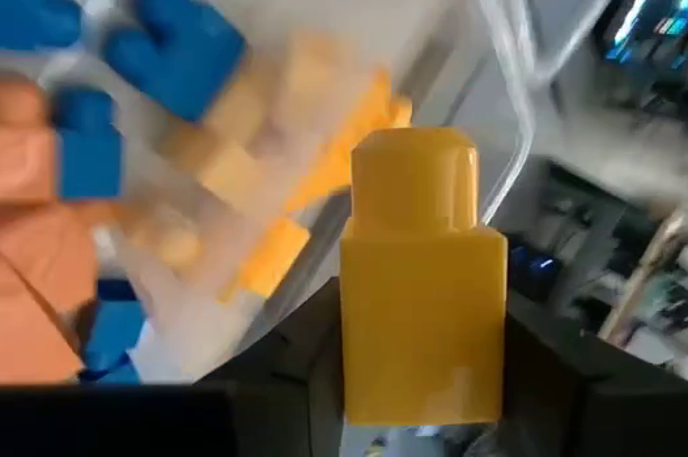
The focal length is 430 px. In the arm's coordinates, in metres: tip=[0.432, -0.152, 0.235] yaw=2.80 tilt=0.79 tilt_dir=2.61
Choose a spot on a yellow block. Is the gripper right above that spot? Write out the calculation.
Yellow block: at (424, 260)
Going straight down, the gripper lands at: (115, 122)
Offset right in the picture ≈ -0.015 m (as if seen from straight overhead; perspective puts the point's pixel right of the landing spot)
Offset up in the picture ≈ 0.023 m (as if seen from straight overhead; perspective puts the point's pixel below the landing spot)
Picture right, in the arm's axes = (cos(yaw), sin(yaw)) = (cos(2.80), sin(2.80)) = (-0.942, 0.335)
Picture up, in the arm's axes = (-sin(yaw), cos(yaw)) = (-0.335, -0.942)
Move = offset right × picture right + offset up × picture up = -0.015 × (-0.942, 0.335) + 0.023 × (-0.335, -0.942) = (0.006, -0.027) m
New position = tip + move = (0.432, -0.152) + (0.006, -0.027) = (0.438, -0.179) m
Length of the move = √(0.006² + (-0.027)²) = 0.028 m
Lined up (within 0.02 m)? 0.028 ≥ 0.02, so no
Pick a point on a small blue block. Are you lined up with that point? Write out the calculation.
Small blue block: at (89, 161)
Going straight down, the gripper lands at: (115, 122)
Offset right in the picture ≈ -0.023 m
Offset up in the picture ≈ -0.012 m
Picture right, in the arm's axes = (cos(yaw), sin(yaw)) = (cos(2.80), sin(2.80)) = (-0.942, 0.335)
Picture up, in the arm's axes = (-sin(yaw), cos(yaw)) = (-0.335, -0.942)
Move = offset right × picture right + offset up × picture up = -0.023 × (-0.942, 0.335) + (-0.012) × (-0.335, -0.942) = (0.026, 0.004) m
New position = tip + move = (0.432, -0.152) + (0.026, 0.004) = (0.458, -0.148) m
Length of the move = √(0.026² + 0.004²) = 0.026 m
Lined up (within 0.02 m)? 0.026 ≥ 0.02, so no
